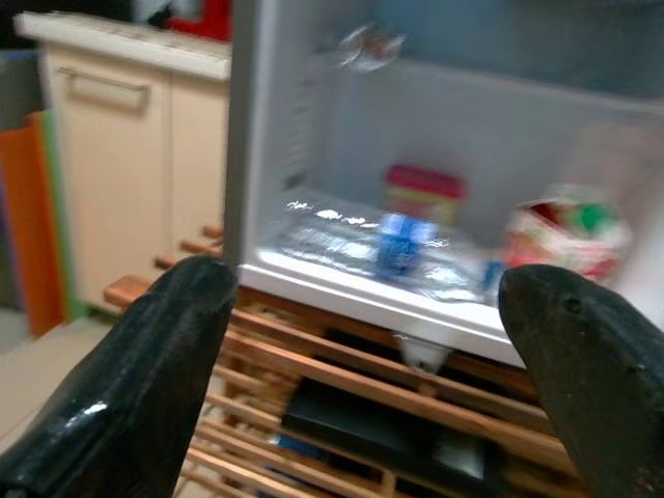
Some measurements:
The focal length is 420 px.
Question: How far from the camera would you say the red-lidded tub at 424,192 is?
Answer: About 43 centimeters.

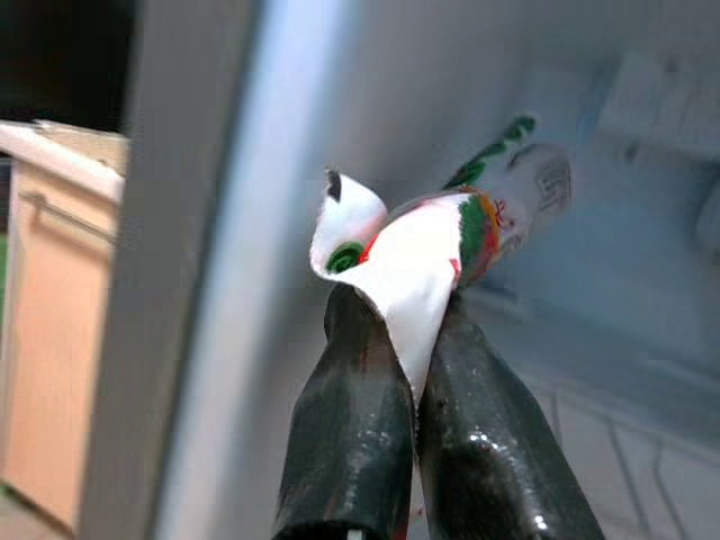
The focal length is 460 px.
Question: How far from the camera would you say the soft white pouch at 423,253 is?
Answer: About 8 centimeters.

